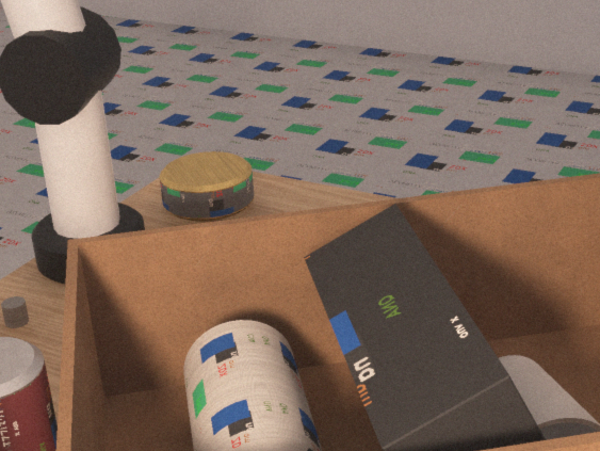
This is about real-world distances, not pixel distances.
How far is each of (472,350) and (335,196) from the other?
0.48 meters

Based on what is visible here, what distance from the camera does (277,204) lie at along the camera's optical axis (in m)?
0.95

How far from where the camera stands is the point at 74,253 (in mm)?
633

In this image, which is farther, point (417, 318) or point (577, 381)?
point (577, 381)

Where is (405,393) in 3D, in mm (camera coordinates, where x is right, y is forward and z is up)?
(50, 494, -80)

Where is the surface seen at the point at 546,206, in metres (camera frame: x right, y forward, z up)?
(0.164, 0.691, 0.013)

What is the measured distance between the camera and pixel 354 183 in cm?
254.7

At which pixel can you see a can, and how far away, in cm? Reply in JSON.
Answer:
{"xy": [207, 186], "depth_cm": 91.6}

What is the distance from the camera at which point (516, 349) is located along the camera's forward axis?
72.1cm

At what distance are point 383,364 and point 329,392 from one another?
17.2 cm

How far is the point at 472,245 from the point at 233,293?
16.3 cm

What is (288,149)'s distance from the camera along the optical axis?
276.1 cm

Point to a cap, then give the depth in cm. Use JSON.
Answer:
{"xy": [15, 312], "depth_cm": 78.1}

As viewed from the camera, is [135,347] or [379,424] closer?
[379,424]

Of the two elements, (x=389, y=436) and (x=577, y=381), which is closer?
(x=389, y=436)

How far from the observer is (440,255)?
2.277 ft

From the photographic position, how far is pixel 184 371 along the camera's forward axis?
0.64 metres

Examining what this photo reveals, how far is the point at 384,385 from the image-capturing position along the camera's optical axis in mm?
508

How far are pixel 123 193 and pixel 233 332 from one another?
198.4 cm

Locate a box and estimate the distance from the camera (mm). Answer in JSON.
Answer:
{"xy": [415, 347], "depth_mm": 520}
